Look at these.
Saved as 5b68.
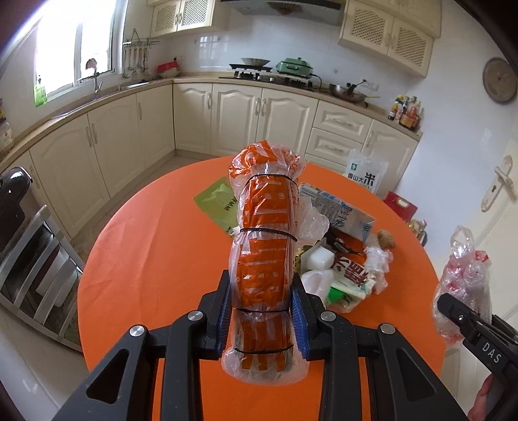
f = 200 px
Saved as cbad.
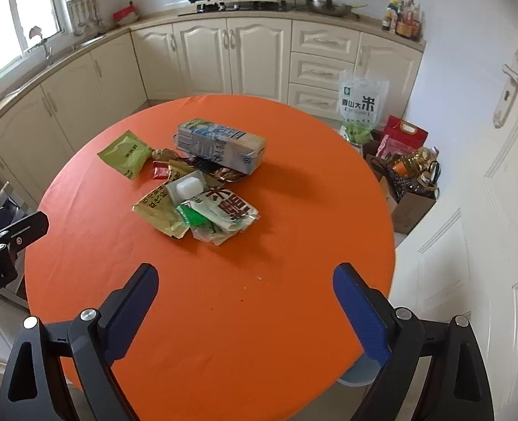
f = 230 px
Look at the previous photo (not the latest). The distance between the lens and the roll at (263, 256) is 103 millimeters.
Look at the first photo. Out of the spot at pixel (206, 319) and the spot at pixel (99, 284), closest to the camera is the spot at pixel (206, 319).
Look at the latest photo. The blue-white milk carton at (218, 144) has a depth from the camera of 286 millimeters.
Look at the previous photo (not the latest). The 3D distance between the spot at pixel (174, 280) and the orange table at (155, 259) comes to 48 millimeters.
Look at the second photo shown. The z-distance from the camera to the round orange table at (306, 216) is 270 millimeters.
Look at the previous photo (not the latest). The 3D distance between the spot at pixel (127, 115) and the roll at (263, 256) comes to 1561 millimeters.
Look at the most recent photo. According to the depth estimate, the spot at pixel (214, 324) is 197 millimeters from the camera.
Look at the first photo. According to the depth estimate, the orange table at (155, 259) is 263 millimeters from the camera.
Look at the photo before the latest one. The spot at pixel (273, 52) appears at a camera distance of 1365 millimeters.
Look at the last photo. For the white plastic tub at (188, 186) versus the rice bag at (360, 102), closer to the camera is the white plastic tub.
